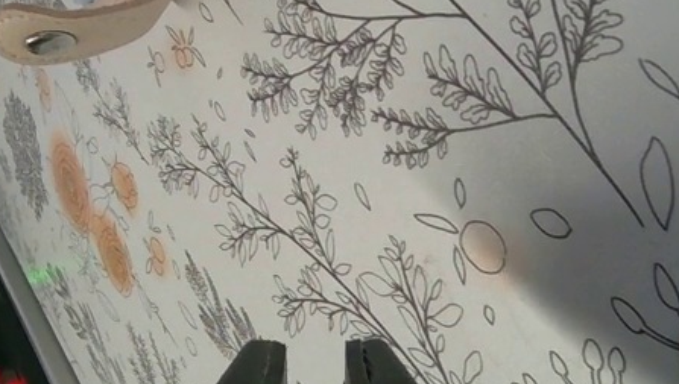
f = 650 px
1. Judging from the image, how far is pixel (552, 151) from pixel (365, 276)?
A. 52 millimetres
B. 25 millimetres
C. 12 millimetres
A
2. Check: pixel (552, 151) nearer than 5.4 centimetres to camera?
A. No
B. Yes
A
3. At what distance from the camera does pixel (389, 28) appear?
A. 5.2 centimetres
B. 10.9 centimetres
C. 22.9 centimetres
B
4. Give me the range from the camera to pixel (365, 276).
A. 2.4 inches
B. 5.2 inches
B
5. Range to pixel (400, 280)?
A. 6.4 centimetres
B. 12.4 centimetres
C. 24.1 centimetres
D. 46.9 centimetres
B
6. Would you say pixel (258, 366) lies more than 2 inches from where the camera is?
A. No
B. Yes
B
